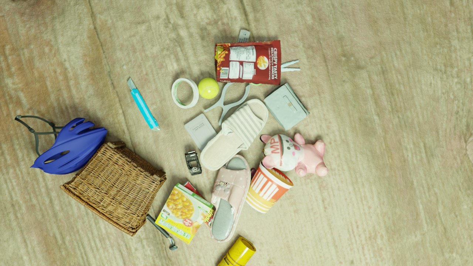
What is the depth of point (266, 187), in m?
1.000
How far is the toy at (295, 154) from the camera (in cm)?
106.0
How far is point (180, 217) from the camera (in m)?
1.049
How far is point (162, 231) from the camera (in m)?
1.095
